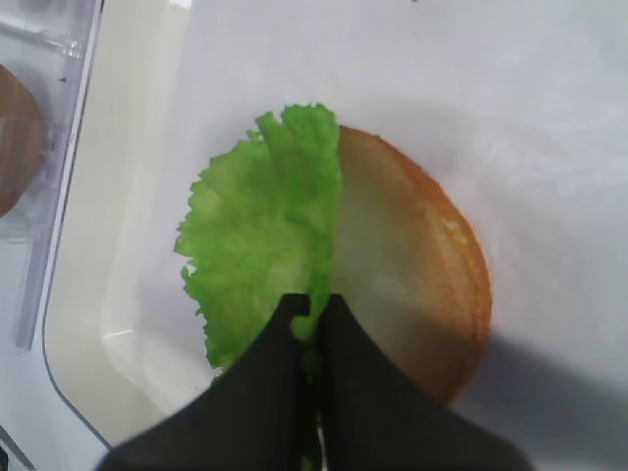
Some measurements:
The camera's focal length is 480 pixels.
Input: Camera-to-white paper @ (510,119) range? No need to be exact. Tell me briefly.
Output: Depth: 13 cm.
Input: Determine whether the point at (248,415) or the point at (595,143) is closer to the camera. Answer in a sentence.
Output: Pretty sure it's the point at (248,415).
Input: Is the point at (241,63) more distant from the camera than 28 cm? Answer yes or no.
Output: no
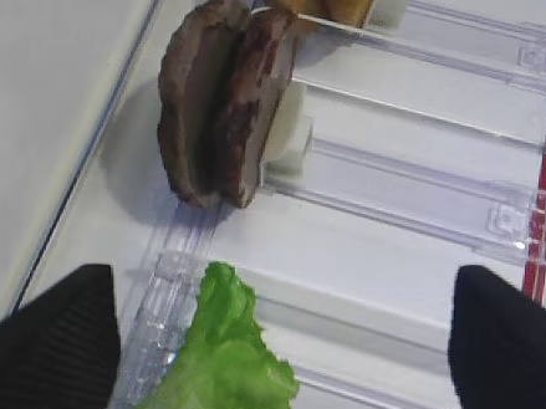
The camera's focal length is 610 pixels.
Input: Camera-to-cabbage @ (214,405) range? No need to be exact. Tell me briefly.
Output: Depth: 21 cm.
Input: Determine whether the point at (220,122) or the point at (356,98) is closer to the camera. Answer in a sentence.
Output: Pretty sure it's the point at (220,122).
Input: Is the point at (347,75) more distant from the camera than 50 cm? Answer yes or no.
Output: no
